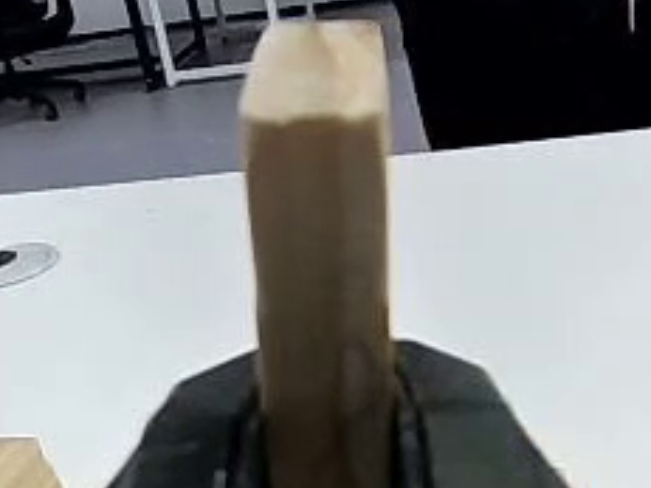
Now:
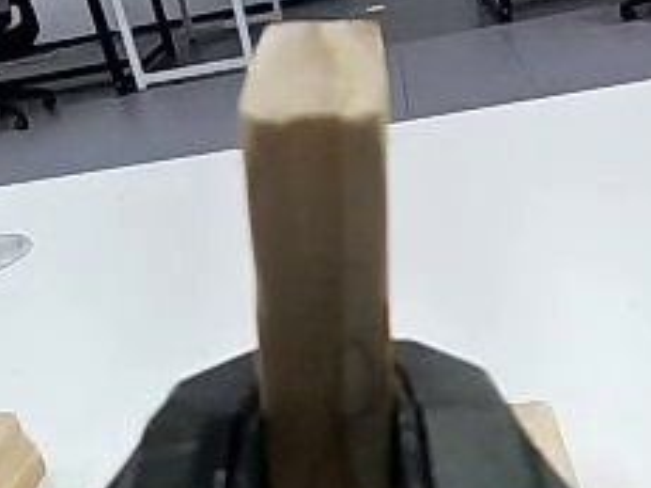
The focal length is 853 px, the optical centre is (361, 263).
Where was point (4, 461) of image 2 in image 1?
[23, 486]
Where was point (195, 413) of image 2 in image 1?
on the gripper
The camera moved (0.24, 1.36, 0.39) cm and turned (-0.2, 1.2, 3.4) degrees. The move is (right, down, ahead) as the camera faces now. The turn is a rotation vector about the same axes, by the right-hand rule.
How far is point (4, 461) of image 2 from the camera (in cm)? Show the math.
Same point in image 1: (23, 486)
Lens distortion: small
Without the rotation = (23, 486) rotated by (0.2, -1.2, -3.4) degrees = (16, 505)
Disparity in y = 505 − 461 = 44 px
Pixels from centre = 505 − 263 = 242 px
Depth = (focal length × move down − pixels from centre × move ahead) ÷ disparity = (853 × 1.36 − 242 × 0.39) ÷ 44 = (1160.08 − 94.38) ÷ 44 = 1065.7 ÷ 44 = 24.2 cm
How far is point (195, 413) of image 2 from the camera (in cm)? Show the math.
Same point in image 1: it moves with the camera, so can't triangulate
Depth by eye ≈ 7.8 cm
